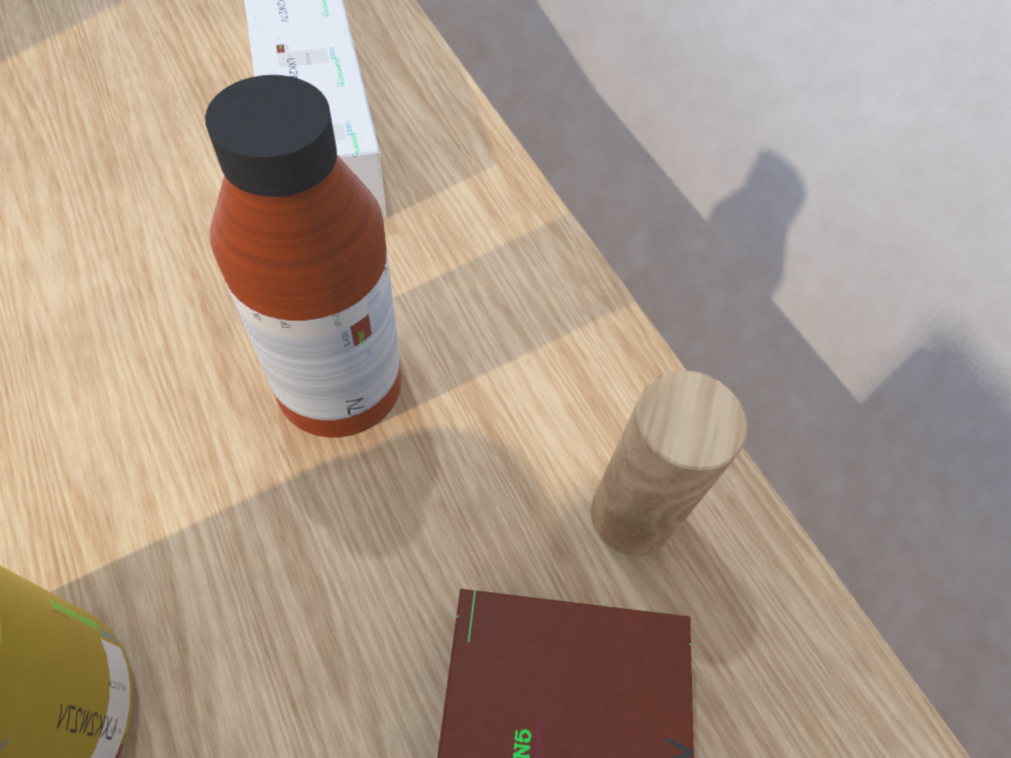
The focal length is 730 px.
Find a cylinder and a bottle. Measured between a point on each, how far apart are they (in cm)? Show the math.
Cylinder: at (666, 460), depth: about 19.7 cm
Bottle: at (303, 257), depth: about 19.6 cm
Gap in the image plane: about 11.2 cm
Depth gap = 19.7 - 19.6 = 0.1 cm
Distance = sqrt(gap in the image plane^2 + depth gap^2) = sqrt(11.2^2 + 0.1^2) = 11.2 cm
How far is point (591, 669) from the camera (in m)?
0.215
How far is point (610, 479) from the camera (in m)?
0.236
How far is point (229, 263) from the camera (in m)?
0.201
